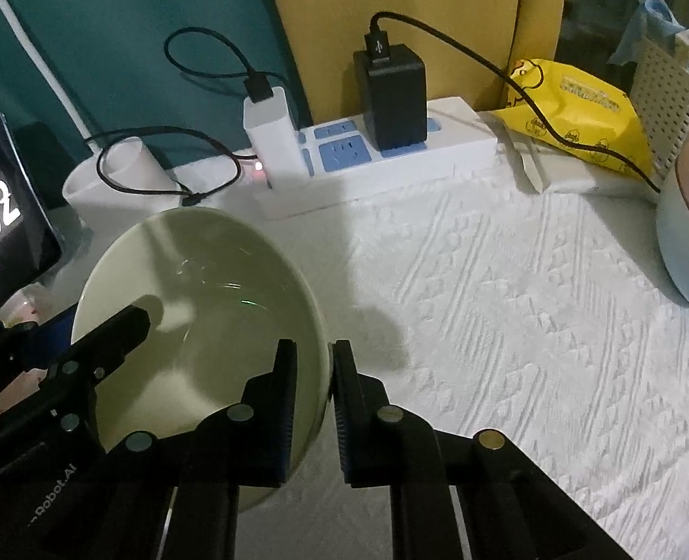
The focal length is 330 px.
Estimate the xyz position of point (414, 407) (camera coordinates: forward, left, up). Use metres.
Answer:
(0.162, -0.037, -0.066)

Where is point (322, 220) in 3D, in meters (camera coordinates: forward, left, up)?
(0.229, 0.015, 0.042)

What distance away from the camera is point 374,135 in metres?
0.21

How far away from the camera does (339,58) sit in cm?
20.3

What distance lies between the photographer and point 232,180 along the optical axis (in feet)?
0.83

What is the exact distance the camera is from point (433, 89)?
0.24m

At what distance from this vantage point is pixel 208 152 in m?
0.27

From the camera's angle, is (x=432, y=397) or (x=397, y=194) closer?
(x=432, y=397)

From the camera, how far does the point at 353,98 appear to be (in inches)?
9.39

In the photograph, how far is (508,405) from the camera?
153 millimetres

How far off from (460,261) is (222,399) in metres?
0.16

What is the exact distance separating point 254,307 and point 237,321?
0.038 feet

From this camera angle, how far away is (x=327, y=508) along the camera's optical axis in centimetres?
14.0

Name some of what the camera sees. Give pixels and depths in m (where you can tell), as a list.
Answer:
- white textured cloth [532, 340]: 0.167 m
- power strip [397, 151]: 0.218 m
- white basket [666, 91]
- yellow packet [580, 119]: 0.171 m

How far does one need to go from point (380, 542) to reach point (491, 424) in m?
0.08

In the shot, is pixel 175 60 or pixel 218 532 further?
pixel 175 60

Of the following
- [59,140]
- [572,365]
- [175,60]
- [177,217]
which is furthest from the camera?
[59,140]

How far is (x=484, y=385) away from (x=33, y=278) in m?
0.39
